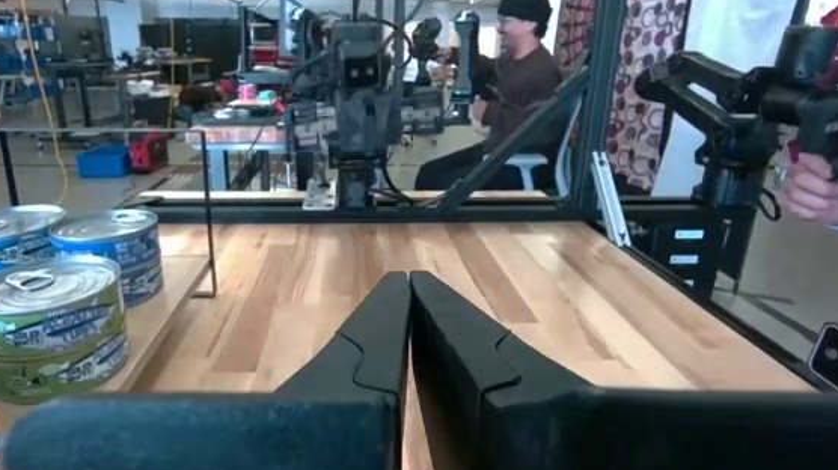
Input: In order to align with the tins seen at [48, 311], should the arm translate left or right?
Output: left
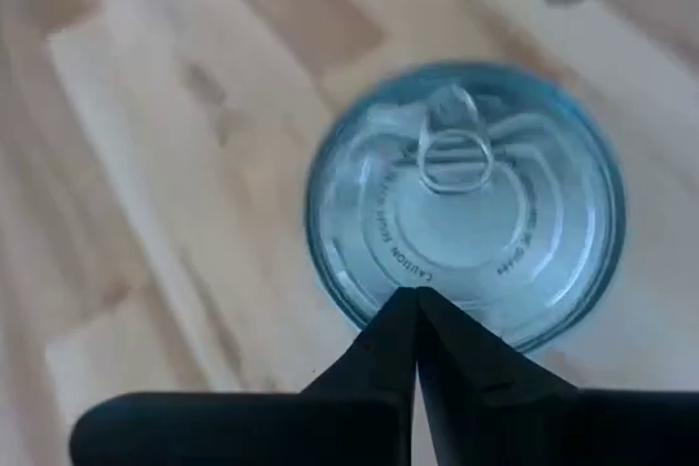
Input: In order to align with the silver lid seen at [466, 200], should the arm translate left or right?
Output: right
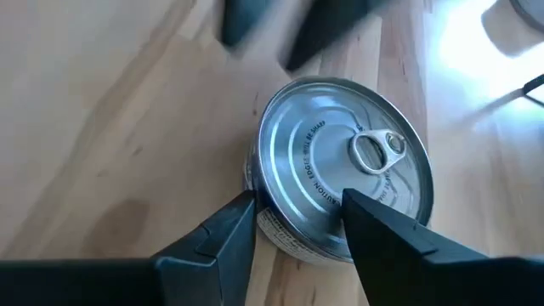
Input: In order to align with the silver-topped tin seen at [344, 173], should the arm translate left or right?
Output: right
